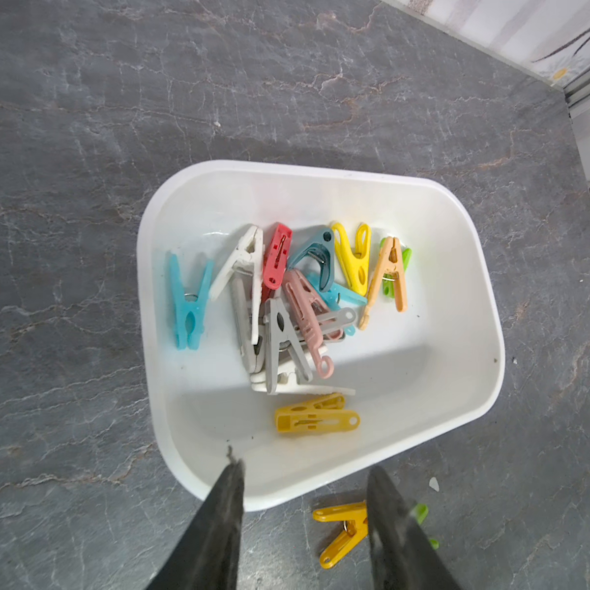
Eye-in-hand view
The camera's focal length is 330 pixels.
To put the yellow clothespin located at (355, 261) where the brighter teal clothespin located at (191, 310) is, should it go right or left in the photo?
left
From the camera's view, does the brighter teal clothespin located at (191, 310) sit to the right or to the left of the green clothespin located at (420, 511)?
left
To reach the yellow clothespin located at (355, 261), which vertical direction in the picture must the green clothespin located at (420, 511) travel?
up
